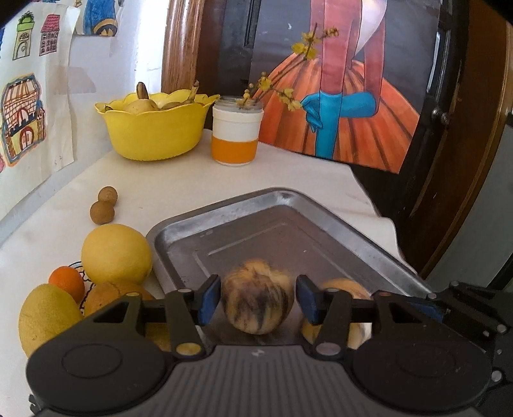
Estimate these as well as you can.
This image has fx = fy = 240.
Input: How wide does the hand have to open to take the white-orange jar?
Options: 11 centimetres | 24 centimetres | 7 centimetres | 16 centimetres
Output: 7 centimetres
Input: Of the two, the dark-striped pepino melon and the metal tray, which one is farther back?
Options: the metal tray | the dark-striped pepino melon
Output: the metal tray
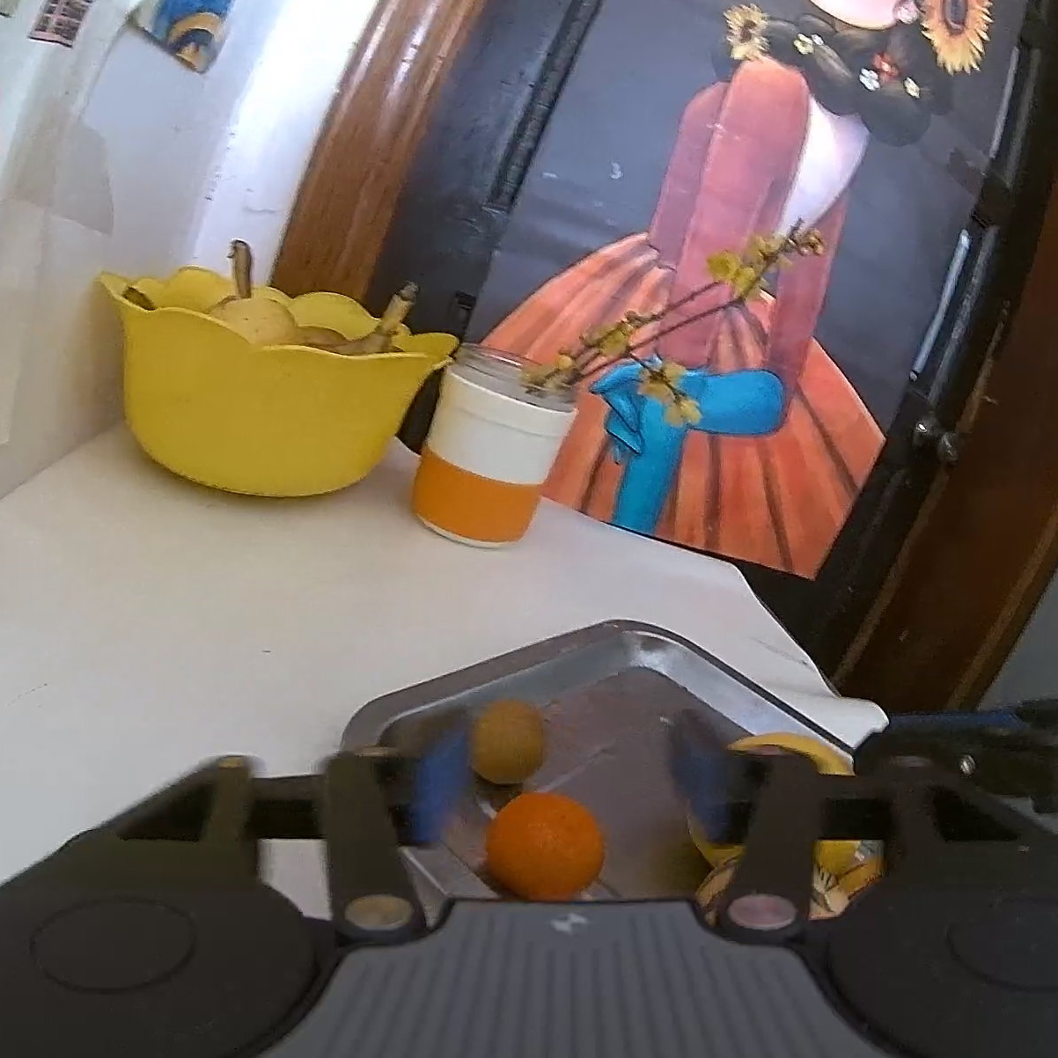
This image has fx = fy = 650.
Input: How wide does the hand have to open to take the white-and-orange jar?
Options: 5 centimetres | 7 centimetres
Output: 7 centimetres
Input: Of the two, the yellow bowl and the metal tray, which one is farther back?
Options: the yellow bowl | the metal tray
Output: the metal tray
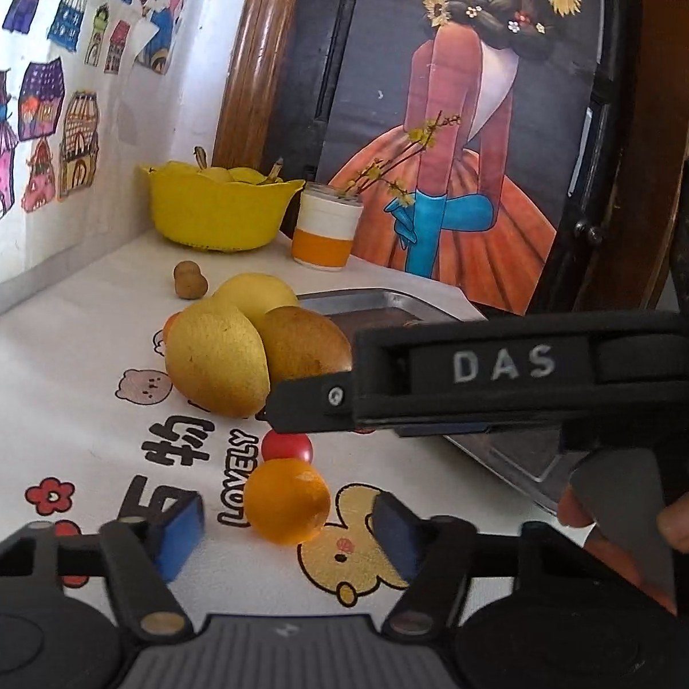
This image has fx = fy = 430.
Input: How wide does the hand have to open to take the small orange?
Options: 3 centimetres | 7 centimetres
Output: 3 centimetres
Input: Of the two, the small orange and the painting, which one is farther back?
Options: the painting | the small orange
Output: the painting
